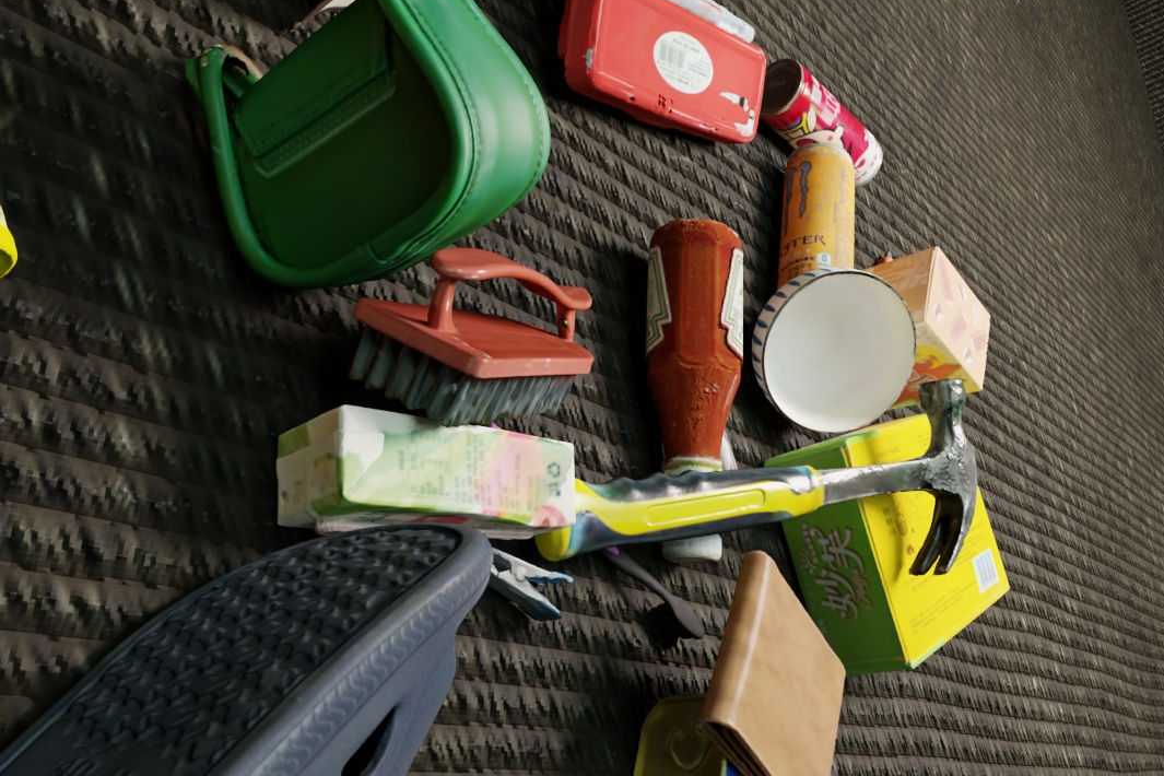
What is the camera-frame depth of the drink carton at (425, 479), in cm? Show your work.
Edges: (275, 464), (574, 476)
Actual size parallel to the image plane ≈ 13.0 cm
Size in pixels = sqrt((574 - 275)^2 + (476 - 464)^2) = 299 px
Focal length ≈ 1000 px
Depth = focal length * actual size / size in pixels = 1000 * 13.0 / 299 = 43.5 cm
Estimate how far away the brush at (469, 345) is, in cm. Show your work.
Edges: (351, 361), (593, 361)
Actual size parallel to the image plane ≈ 11.0 cm
Size in pixels = 593 - 351 = 242 px
Depth = focal length * actual size / size in pixels = 1000 * 11.0 / 242 = 45.5 cm
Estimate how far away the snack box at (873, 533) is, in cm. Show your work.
Edges: (844, 434), (916, 667)
Actual size parallel to the image plane ≈ 18.2 cm
Size in pixels = sqrt((916 - 844)^2 + (667 - 434)^2) = 244 px
Depth = focal length * actual size / size in pixels = 1000 * 18.2 / 244 = 74.6 cm
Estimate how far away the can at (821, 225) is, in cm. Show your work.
Edges: (818, 142), (816, 269)
Actual size parallel to the image plane ≈ 10.0 cm
Size in pixels = sqrt((818 - 816)^2 + (269 - 142)^2) = 127 px
Depth = focal length * actual size / size in pixels = 1000 * 10.0 / 127 = 78.7 cm
